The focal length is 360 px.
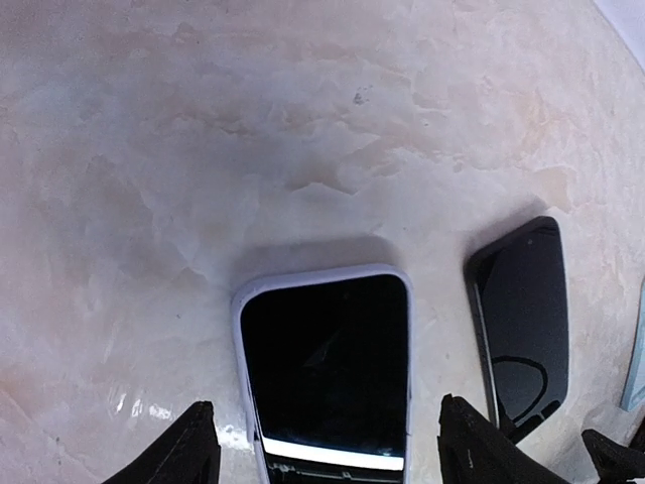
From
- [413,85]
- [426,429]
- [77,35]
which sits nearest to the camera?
[77,35]

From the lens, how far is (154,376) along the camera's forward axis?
13.1 cm

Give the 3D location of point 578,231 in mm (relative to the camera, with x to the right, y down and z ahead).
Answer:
(170, -8, 195)

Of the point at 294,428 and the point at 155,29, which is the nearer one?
the point at 155,29

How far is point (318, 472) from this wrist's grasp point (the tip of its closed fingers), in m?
0.081

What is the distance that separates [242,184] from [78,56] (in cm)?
9.2

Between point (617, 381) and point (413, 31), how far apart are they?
0.351m

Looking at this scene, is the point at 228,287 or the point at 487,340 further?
the point at 487,340

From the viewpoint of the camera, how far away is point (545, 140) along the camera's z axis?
0.178 meters

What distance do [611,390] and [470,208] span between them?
0.269 metres

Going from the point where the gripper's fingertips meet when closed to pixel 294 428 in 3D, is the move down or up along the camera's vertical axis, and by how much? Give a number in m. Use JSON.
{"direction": "down", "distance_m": 0.031}

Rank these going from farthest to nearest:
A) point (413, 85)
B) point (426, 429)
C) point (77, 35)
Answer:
point (426, 429) → point (413, 85) → point (77, 35)

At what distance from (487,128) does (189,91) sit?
14.2 cm

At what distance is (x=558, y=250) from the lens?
6.89 inches

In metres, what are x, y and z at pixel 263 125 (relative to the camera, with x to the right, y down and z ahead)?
(-0.024, -0.046, 0.134)

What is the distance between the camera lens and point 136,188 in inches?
4.82

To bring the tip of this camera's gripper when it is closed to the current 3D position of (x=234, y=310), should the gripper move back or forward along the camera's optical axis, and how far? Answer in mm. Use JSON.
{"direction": "forward", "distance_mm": 43}

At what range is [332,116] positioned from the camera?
0.463 ft

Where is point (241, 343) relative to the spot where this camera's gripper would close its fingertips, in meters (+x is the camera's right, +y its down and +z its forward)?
(-0.033, -0.011, 0.039)

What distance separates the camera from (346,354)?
14.4cm

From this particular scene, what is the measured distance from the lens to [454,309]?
6.63 inches

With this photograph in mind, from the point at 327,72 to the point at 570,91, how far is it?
174 millimetres

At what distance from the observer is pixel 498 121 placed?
16.6 centimetres

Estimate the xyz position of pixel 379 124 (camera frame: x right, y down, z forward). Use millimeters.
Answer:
(24, -51, 147)

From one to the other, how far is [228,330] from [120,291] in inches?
1.84

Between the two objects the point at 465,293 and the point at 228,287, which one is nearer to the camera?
the point at 228,287

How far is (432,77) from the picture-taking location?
0.153 meters
